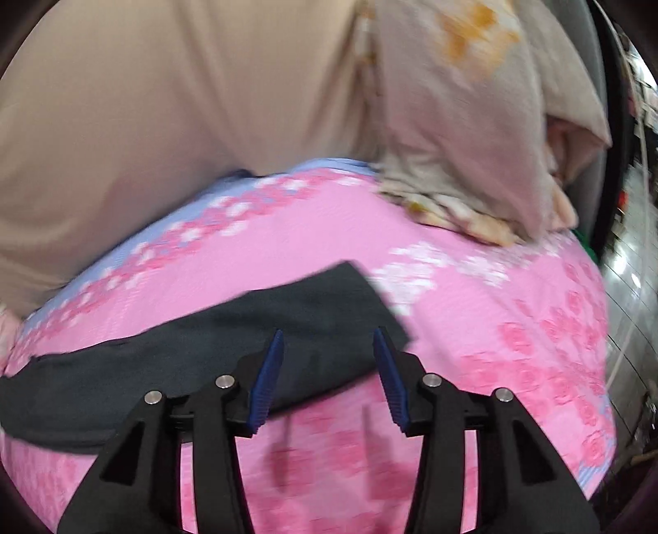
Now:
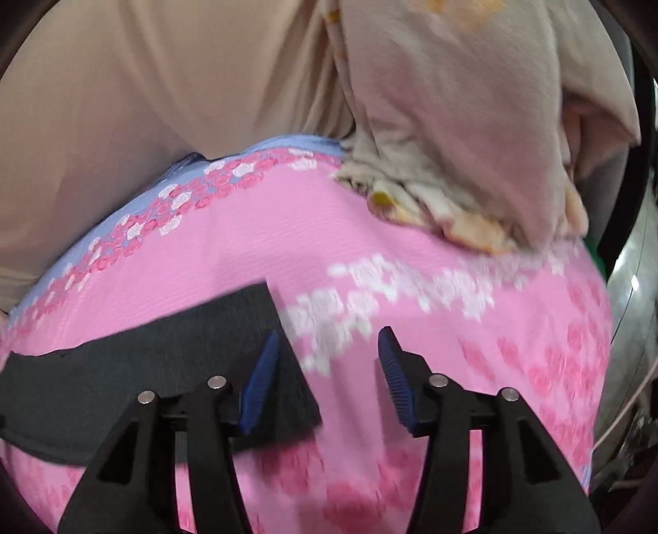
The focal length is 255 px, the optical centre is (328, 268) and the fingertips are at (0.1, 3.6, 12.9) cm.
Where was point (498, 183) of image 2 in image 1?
[502, 191]
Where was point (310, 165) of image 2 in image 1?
[353, 182]
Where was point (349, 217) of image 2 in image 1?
[391, 221]
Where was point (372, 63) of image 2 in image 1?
[405, 100]
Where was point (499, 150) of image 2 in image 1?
[501, 167]
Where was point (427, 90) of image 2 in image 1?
[448, 123]
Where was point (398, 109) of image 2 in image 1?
[426, 138]
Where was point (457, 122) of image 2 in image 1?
[470, 147]
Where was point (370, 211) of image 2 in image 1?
[406, 216]
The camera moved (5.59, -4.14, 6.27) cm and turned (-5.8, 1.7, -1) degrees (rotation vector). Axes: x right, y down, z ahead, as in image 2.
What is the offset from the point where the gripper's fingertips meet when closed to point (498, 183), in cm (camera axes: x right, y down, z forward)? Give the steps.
Match in image 1: (502, 191)
Lens distortion: too large to triangulate
Estimated depth ≈ 18.3 cm
Right of the camera ≈ 15.3 cm
Down from the camera ≈ -7.7 cm
Offset = (right, down, depth) − fingertips = (15.3, -7.7, 18.3) − (0.1, 3.6, 12.9) = (15.2, -11.3, 5.4) cm
Between the fingers? no
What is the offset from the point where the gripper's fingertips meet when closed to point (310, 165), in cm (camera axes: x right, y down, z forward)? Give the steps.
Match in image 1: (353, 182)
Lens distortion: too large to triangulate
Estimated depth ≈ 31.6 cm
Right of the camera ≈ -2.4 cm
Down from the camera ≈ -13.6 cm
Offset = (right, down, depth) − fingertips = (-2.4, -13.6, 31.6) − (0.1, 3.6, 12.9) = (-2.5, -17.2, 18.7) cm
Between the fingers? no
